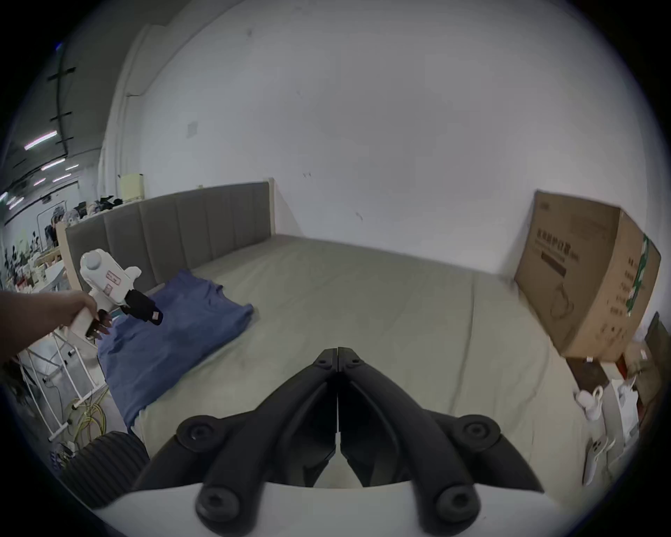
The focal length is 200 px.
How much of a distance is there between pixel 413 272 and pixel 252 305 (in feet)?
2.13

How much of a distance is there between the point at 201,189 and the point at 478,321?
47.58 inches

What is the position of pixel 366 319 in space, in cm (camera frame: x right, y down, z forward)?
(8.3, 13.8, 52.3)

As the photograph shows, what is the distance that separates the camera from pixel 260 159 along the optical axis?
1.16 metres

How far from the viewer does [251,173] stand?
1.23m

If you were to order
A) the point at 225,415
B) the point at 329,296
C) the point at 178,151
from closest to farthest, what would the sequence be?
the point at 225,415 → the point at 329,296 → the point at 178,151

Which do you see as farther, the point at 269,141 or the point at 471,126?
the point at 269,141

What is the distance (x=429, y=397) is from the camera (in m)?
0.30

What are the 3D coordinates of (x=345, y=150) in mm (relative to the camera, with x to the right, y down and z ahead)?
(53, -627, 932)

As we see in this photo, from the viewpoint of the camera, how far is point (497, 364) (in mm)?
345

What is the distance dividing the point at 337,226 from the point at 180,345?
956 millimetres

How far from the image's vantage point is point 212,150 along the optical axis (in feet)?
4.27

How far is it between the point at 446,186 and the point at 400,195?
0.777ft

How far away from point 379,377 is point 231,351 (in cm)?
42.9

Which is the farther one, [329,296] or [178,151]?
[178,151]

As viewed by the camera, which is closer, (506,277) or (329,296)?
(329,296)

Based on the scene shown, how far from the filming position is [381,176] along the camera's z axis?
918 millimetres

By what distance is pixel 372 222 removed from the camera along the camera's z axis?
103.4cm

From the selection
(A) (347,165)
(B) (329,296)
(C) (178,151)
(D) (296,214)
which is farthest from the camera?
(C) (178,151)

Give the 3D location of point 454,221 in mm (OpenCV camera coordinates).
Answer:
(585, -236, 851)

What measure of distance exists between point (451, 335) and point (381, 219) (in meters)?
0.71

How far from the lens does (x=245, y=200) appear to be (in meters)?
1.00

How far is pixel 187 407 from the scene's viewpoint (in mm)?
241
